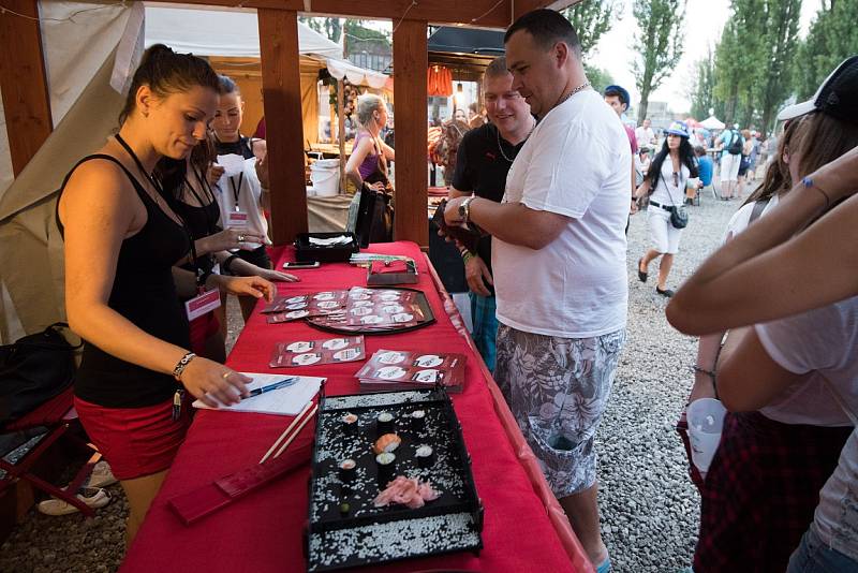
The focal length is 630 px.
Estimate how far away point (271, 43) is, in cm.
228.8
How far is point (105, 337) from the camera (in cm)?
104.1
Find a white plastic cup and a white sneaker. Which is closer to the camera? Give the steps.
White plastic cup: pixel (705, 430), depth ≈ 125.6 cm
White sneaker: pixel (68, 508), depth ≈ 180.4 cm
Comparison: 125.6 < 180.4
Closer to the camera: white plastic cup
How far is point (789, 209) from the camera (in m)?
0.754
